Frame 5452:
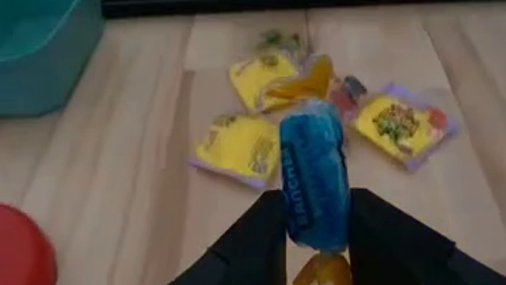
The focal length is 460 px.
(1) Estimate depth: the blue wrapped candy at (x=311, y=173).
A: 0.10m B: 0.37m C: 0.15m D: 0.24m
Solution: A
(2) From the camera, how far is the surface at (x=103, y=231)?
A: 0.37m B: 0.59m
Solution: A
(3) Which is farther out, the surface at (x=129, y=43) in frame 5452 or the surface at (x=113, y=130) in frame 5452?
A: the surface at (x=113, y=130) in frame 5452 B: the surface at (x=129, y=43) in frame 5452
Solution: B
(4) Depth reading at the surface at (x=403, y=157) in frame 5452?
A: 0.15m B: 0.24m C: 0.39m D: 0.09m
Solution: C
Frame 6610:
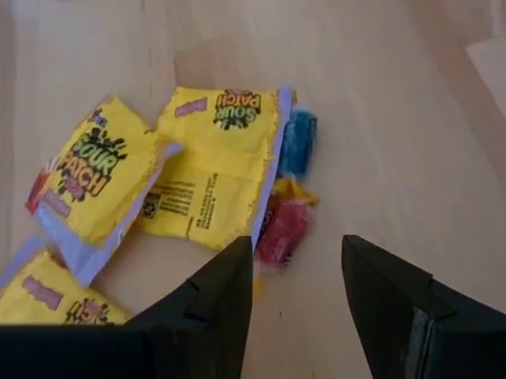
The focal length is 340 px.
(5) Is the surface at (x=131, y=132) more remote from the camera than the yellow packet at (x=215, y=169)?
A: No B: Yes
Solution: B
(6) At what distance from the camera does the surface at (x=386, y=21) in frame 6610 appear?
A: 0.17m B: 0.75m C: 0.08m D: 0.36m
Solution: A
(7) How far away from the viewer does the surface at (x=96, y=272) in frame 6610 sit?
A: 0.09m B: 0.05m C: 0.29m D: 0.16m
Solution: D
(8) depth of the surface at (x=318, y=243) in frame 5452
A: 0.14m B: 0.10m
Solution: B
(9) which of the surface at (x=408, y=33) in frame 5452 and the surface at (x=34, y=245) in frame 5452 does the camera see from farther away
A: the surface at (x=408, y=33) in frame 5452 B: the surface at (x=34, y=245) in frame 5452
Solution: A
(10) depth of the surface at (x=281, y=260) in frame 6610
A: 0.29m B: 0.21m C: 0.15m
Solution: C
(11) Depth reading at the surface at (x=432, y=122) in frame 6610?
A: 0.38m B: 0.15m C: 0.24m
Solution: B
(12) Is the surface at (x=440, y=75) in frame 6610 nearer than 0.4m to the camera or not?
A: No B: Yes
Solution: B
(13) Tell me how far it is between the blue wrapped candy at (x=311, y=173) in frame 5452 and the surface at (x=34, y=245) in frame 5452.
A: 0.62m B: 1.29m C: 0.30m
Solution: C
